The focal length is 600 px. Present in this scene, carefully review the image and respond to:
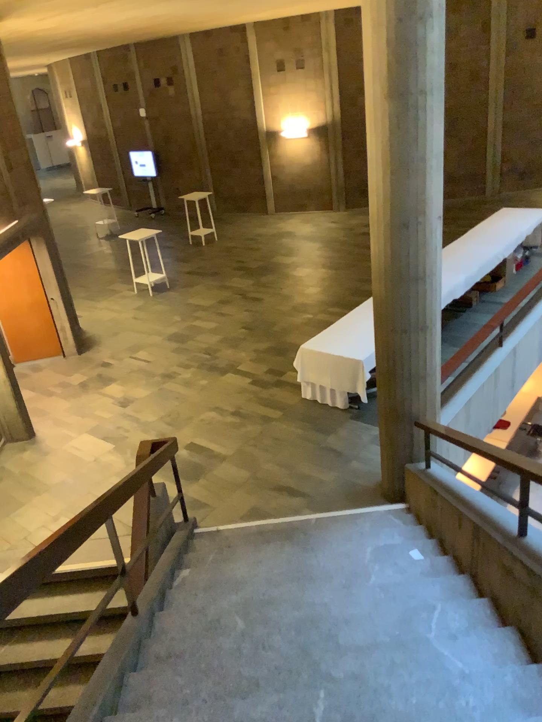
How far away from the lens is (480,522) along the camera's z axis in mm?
3318

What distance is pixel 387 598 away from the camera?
3.44 metres

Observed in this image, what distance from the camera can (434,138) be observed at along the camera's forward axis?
4105 mm

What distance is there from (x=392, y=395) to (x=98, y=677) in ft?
10.1

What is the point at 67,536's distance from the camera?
2.50 metres

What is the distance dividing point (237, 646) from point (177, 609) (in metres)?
0.65

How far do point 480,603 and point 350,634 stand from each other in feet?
2.53

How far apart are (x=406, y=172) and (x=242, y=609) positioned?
10.1ft

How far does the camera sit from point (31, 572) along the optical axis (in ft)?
6.87

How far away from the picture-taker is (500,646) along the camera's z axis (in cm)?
278

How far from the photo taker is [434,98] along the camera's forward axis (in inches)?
157

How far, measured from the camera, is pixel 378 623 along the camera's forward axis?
313 cm

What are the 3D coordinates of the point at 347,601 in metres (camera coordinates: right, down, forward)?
(0.45, 1.43, 3.44)

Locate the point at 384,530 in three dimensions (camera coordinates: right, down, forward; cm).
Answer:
(90, 139, 469)

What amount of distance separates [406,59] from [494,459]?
2605 millimetres

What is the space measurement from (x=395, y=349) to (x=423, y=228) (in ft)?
3.19

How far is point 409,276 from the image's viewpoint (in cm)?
449

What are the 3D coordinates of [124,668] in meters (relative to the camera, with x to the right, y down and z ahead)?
(-0.74, 1.60, 3.02)
